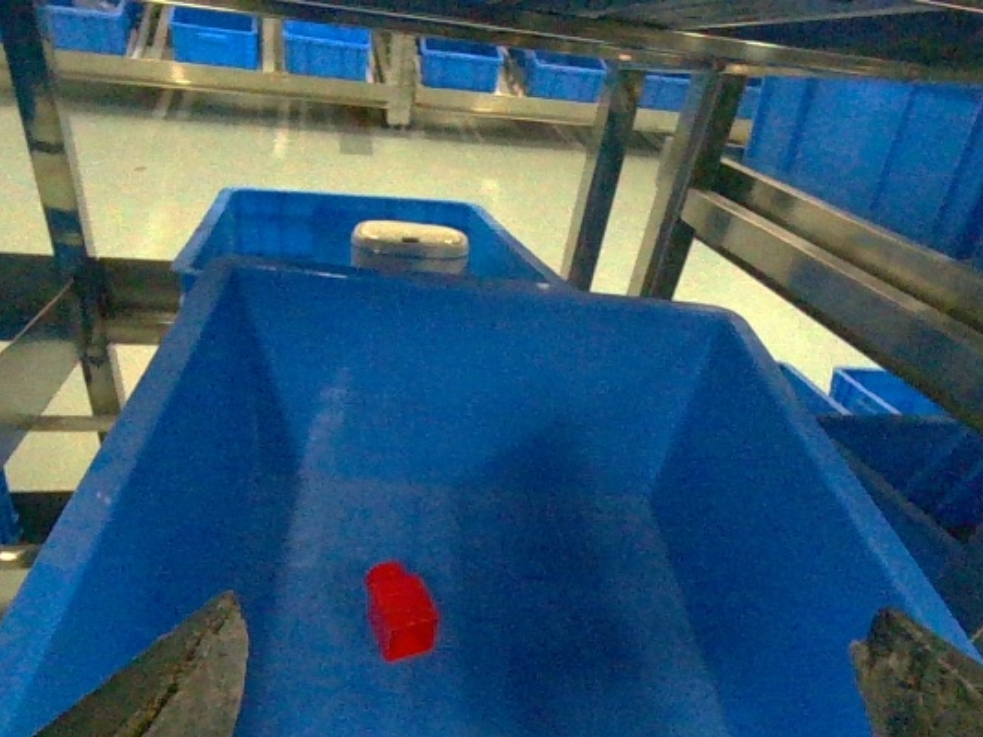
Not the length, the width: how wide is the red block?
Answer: About 4.4 centimetres.
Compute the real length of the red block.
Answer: About 6.3 centimetres.
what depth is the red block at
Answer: About 44.6 centimetres.
